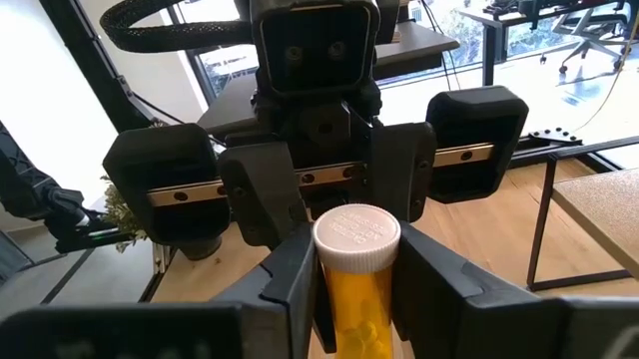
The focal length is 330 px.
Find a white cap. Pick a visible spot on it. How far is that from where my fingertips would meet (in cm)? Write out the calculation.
Where the fingertips would meet: at (357, 235), depth ≈ 10.9 cm
White cap: at (355, 229), depth ≈ 9.5 cm
Ahead = object depth - fingertip depth = 9.5 - 10.9 = -1.4 cm
Right of the fingertips ≈ -0.2 cm
Down from the fingertips ≈ -0.4 cm
Distance = √(ahead² + right² + down²) = √((-1.4)² + (-0.2)² + (-0.4)²) = 1.5 cm
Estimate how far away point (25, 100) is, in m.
2.193
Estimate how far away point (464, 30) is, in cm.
312.4
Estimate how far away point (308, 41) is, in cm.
13.5
